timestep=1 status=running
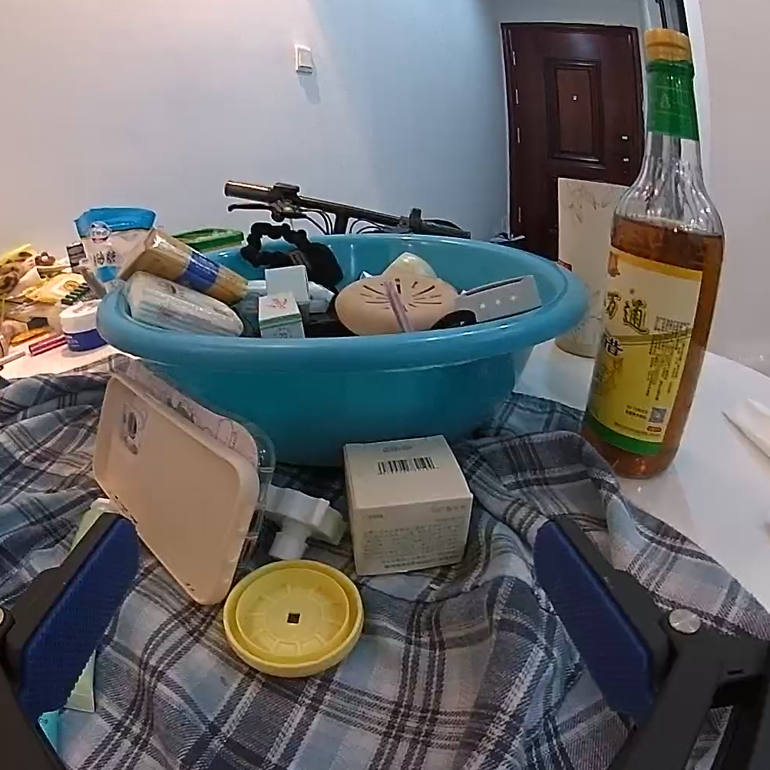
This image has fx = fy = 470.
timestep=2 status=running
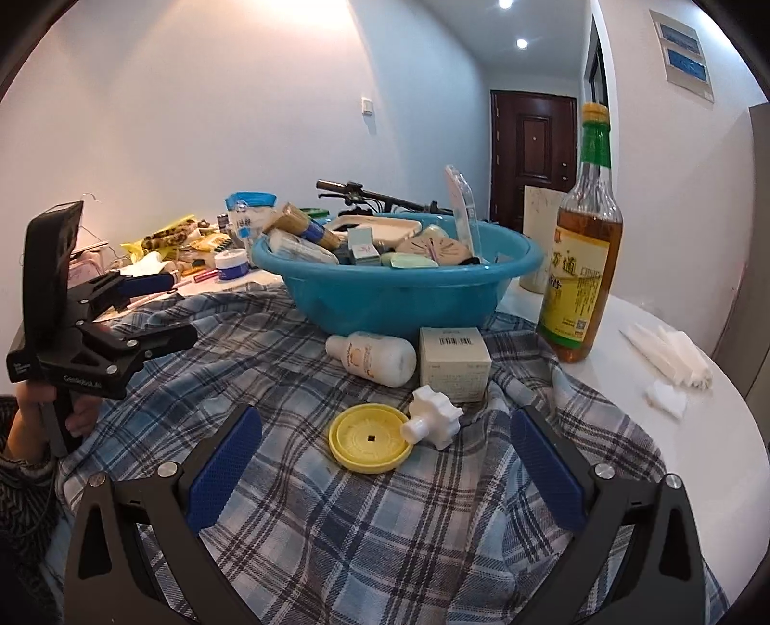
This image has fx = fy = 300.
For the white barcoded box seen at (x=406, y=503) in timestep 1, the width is 5.3 centimetres.
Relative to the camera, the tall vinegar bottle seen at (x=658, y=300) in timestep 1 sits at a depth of 20.0 centimetres.
